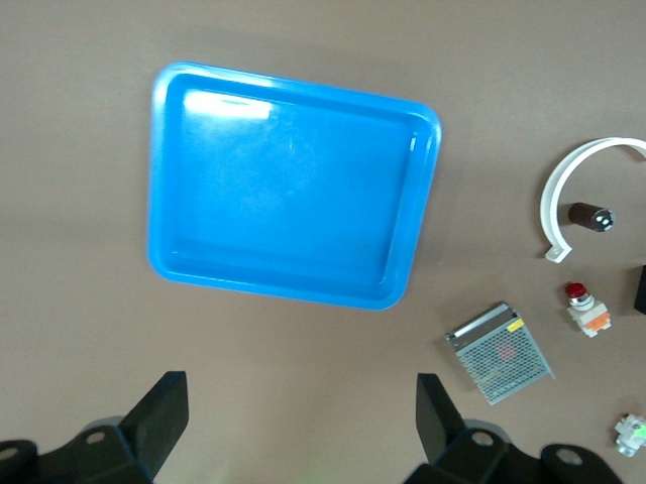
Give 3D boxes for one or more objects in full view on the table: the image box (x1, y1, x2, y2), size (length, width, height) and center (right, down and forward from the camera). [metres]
dark brown cylinder: [568, 203, 616, 232], [0.032, 0.030, 0.047], [0.344, -0.033, 0.498] m
blue plastic tray: [148, 63, 441, 310], [0.330, 0.259, 0.035], [-0.041, -0.058, 0.483] m
metal power supply: [446, 302, 553, 404], [0.126, 0.100, 0.034], [0.250, 0.159, 0.556] m

